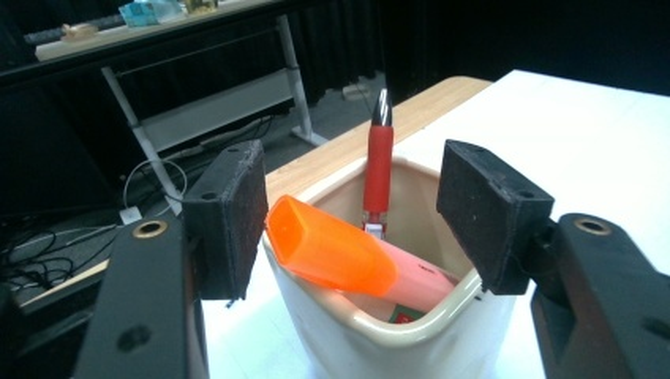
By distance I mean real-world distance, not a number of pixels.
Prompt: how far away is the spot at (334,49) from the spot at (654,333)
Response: 2308 mm

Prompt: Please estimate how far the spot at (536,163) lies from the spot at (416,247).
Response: 204 mm

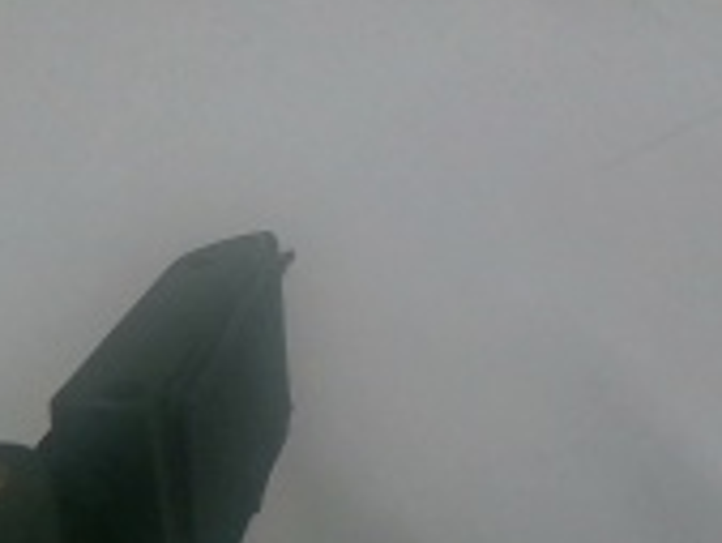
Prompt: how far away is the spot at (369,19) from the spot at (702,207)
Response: 94 mm

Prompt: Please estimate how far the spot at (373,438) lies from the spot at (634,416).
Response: 47 mm

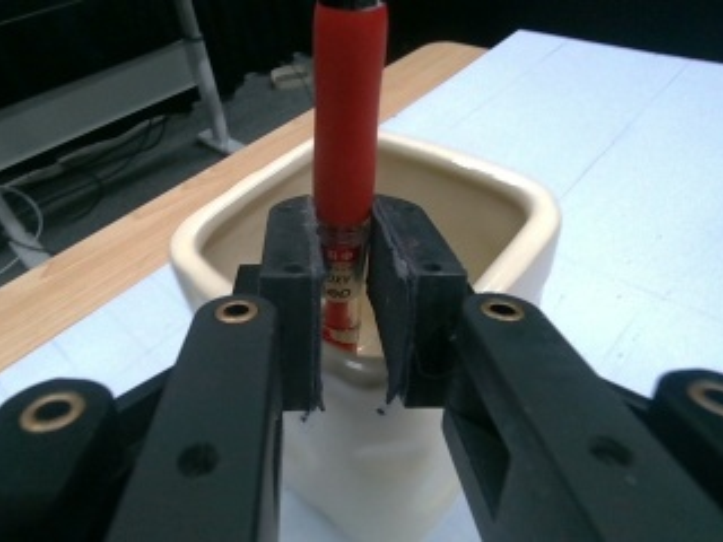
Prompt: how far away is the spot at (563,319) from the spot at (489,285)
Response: 150 mm

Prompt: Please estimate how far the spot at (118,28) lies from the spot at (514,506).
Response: 1703 mm

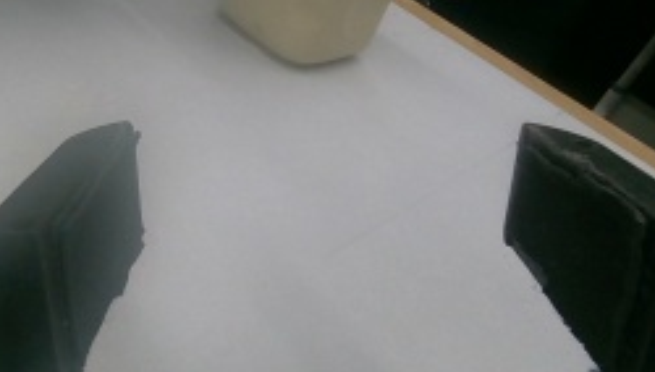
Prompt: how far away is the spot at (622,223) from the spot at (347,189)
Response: 179 mm

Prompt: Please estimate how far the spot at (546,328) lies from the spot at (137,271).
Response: 157 mm

